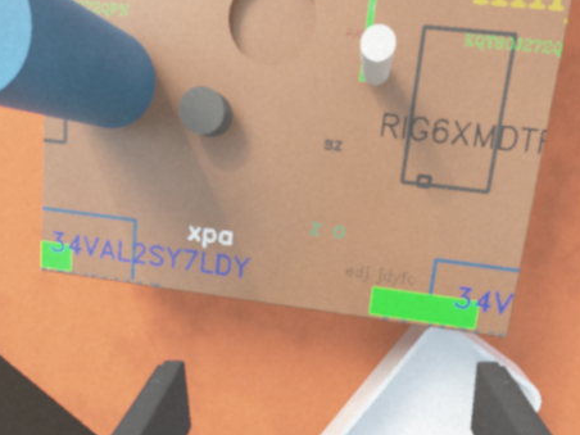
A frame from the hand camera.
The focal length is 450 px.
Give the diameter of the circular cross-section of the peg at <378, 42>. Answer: 0.7 cm
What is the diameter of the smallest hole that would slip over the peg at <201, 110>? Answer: 1.3 cm
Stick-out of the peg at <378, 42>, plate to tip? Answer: 2.6 cm
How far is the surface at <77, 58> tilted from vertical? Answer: 0°
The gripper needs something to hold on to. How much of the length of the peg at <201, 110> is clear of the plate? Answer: 0.8 cm
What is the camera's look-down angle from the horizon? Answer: 79°
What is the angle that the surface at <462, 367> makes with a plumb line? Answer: 90°
